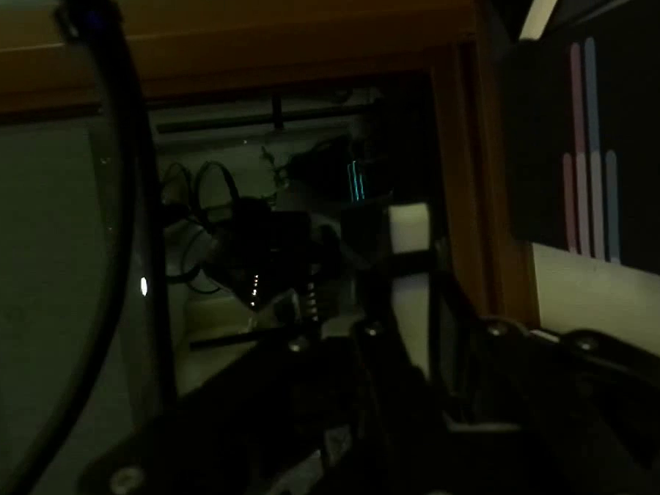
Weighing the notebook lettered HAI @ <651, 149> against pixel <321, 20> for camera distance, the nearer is the notebook lettered HAI @ <651, 149>.
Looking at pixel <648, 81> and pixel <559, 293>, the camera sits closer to pixel <648, 81>.
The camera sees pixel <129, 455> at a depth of 9 cm.
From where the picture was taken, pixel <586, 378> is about 12 cm away.
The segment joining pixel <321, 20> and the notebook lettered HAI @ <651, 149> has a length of 21 cm.
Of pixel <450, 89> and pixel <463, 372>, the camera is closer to pixel <463, 372>.
